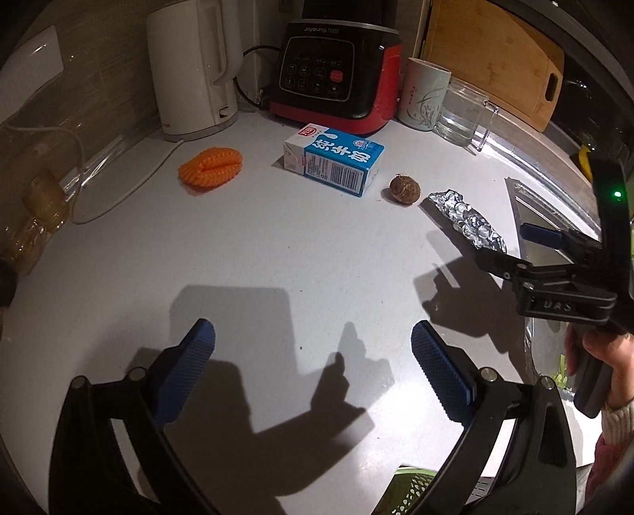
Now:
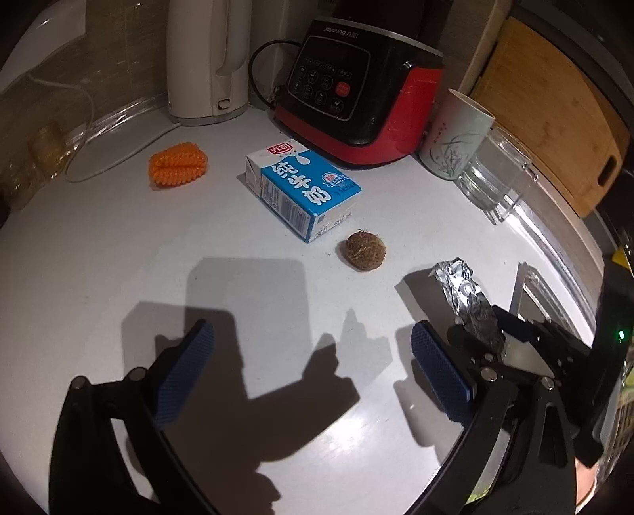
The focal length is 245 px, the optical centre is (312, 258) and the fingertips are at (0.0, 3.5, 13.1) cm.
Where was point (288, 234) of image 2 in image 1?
[342, 194]
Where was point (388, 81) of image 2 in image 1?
[372, 62]
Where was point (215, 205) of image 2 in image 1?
[268, 189]
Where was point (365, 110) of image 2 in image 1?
[359, 89]
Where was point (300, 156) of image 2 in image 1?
[327, 133]
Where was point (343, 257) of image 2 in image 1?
[390, 199]
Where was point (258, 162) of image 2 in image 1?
[299, 144]
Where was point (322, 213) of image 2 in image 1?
[370, 168]
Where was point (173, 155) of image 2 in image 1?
[214, 156]
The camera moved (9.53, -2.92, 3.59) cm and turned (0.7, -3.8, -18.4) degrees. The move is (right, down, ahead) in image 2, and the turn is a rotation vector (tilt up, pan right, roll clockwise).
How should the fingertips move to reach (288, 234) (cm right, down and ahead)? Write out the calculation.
Same point in image 1: (342, 194)
Lens distortion: small
With the camera's turn undone = (342, 194) rotated by (-0.7, 3.8, 18.4) degrees = (377, 212)
Disparity in x = 377 − 288 = 89 px
Pixels from centre = 377 − 312 = 65 px
Depth = (focal length × move right − pixels from centre × move ahead) ÷ disparity = (245 × 9.53 − 65 × 3.59) ÷ 89 = (2334.85 − 233.35) ÷ 89 = 2101.5 ÷ 89 = 23.6 cm
Right of the camera = (x − centre x) × depth ÷ focal length = (288 − 312) × 23.6 ÷ 245 = -2.3 cm
Down from the camera = (y − centre y) × depth ÷ focal length = (234 − 258) × 23.6 ÷ 245 = -2.3 cm
From the fingertips = (right, down, depth) − fingertips = (-2.3, -2.3, 23.6) − (0.0, 3.5, 13.1) = (-2.3, -5.8, 10.5) cm
Is that point where the fingertips would close? no
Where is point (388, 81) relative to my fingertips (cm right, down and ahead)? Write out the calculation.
Same point in image 1: (372, 62)
Lens distortion: too large to triangulate
Depth by eye ≈ 21.0 cm
Right of the camera ≈ 8.5 cm
Down from the camera ≈ -19.8 cm
From the fingertips = (right, down, depth) − fingertips = (8.5, -19.8, 21.0) − (0.0, 3.5, 13.1) = (8.5, -23.3, 7.9) cm
Is that point where the fingertips would close? no
